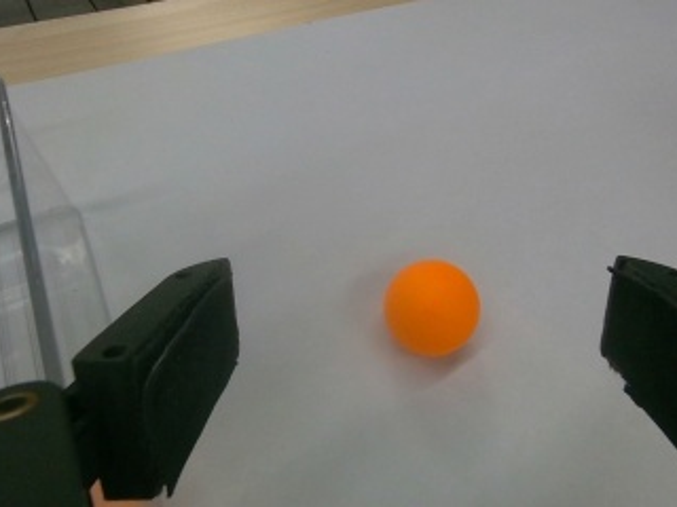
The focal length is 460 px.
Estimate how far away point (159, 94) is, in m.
0.28
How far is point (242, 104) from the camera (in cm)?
27.9
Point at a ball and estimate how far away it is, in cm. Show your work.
Location: (430, 307)
Opposite edges: (383, 308), (481, 308)
Span in pixels = 481 − 383 = 98 px
Actual span ≈ 3.9 cm
Distance from the camera = focal length × actual span ÷ span in pixels = 460 × 3.9 ÷ 98 = 18.3 cm
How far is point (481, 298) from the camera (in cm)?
22.2
